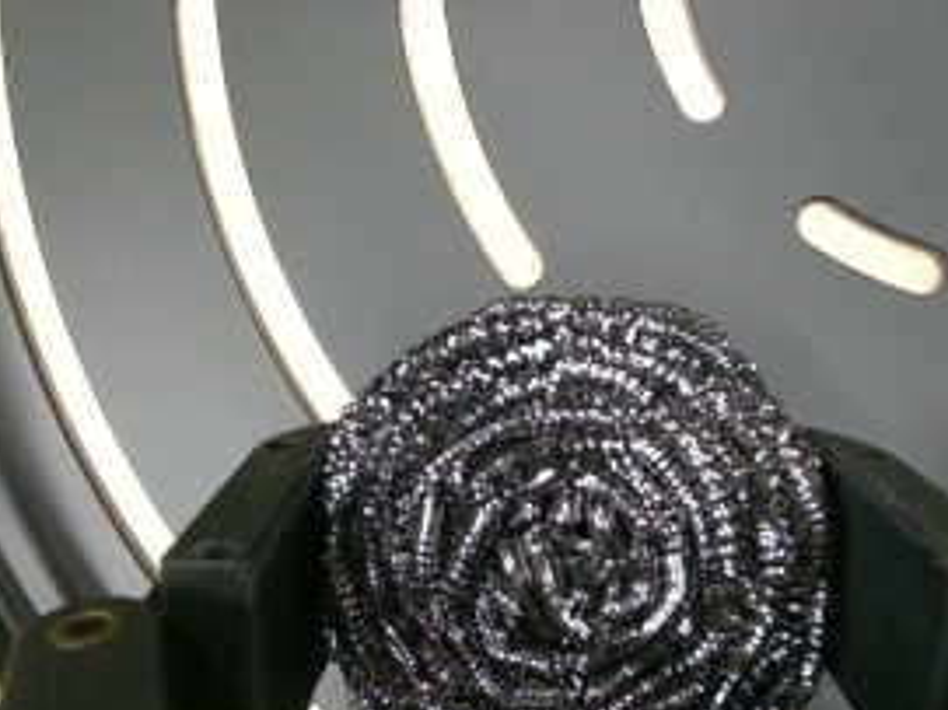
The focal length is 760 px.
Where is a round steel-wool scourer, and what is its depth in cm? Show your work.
Position in the image: (575, 494)
Edge pixels: (330, 566), (820, 566)
Size in the image = 820 - 330 = 490 px
Actual size ≈ 5.1 cm
Distance from the camera = focal length × actual size / size in the image = 760 × 5.1 / 490 = 7.9 cm
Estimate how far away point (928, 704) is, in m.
0.068
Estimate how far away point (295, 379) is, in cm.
13.3
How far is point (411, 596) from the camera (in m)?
0.077
